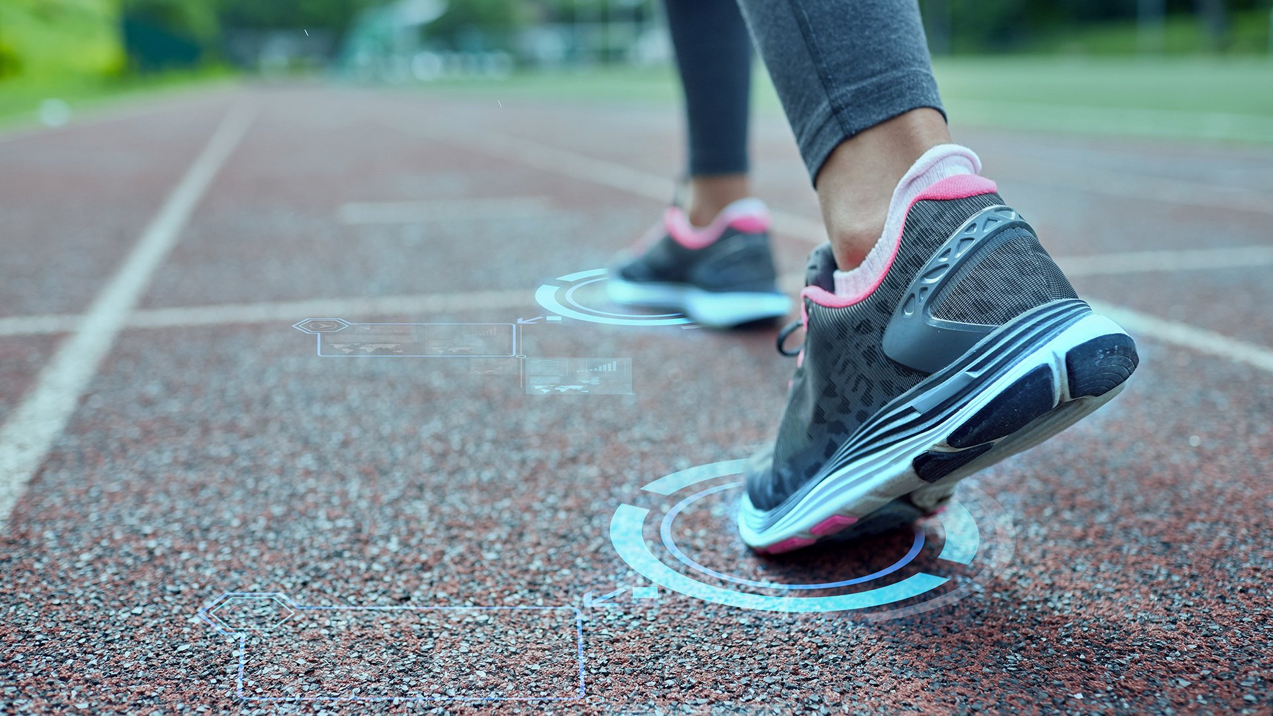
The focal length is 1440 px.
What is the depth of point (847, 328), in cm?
81.0
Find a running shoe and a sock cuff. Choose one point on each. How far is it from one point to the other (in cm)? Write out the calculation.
Running shoe: at (929, 374), depth ≈ 76.7 cm
Sock cuff: at (898, 211), depth ≈ 79.3 cm
Offset in the image plane ≈ 9.0 cm
Depth offset = 79.3 - 76.7 = 2.6 cm
Straight-line distance = √(offset in the image plane² + depth offset²) = √(9.0² + 2.6²) = 9.4 cm
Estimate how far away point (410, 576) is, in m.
0.852
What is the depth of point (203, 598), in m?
0.819
